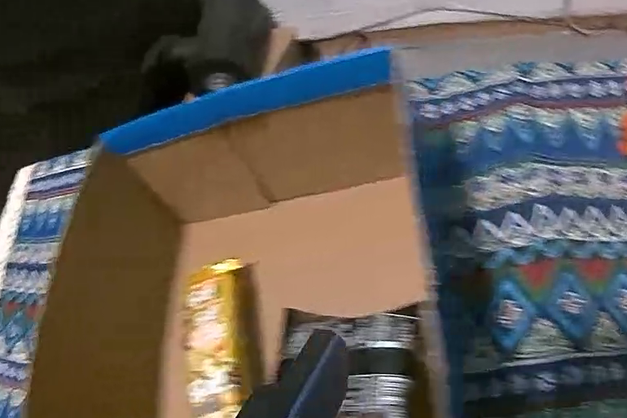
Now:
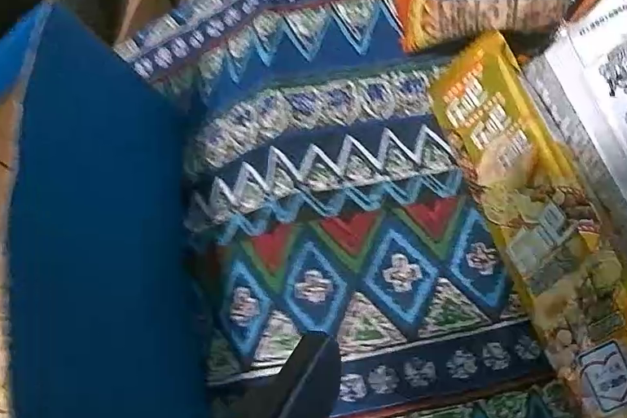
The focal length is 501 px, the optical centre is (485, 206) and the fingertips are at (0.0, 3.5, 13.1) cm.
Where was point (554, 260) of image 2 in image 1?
out of view
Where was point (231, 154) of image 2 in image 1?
[496, 203]
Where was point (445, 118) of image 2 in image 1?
out of view
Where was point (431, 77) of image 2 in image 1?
out of view
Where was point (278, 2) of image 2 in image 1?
[527, 97]
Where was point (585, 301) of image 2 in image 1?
out of view
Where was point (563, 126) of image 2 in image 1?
out of view
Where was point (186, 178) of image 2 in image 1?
[445, 215]
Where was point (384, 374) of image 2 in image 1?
[618, 367]
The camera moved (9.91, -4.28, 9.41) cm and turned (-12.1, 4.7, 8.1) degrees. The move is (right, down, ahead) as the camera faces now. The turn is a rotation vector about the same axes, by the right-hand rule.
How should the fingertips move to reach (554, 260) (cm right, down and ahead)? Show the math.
Match in image 1: out of view, so can't triangulate
Depth by eye: about 17.7 cm
Right of the camera = (x - centre x) * depth / focal length = (554 - 485) * 17.7 / 501 = 2.4 cm
Down from the camera = (y - centre y) * depth / focal length = (260 - 206) * 17.7 / 501 = 1.9 cm
Offset = (right, down, depth) - fingertips = (2.4, 1.9, 17.7) - (0.0, 3.5, 13.1) = (2.4, -1.6, 4.6) cm
Between the fingers? no
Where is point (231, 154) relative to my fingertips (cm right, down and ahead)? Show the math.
Match in image 1: (496, 203)
Lens distortion: too large to triangulate
Depth by eye: about 21.9 cm
Right of the camera: about -12.3 cm
Down from the camera: about -2.5 cm
Offset = (right, down, depth) - fingertips = (-12.3, -2.5, 21.9) - (0.0, 3.5, 13.1) = (-12.3, -6.0, 8.8) cm
Between the fingers? no
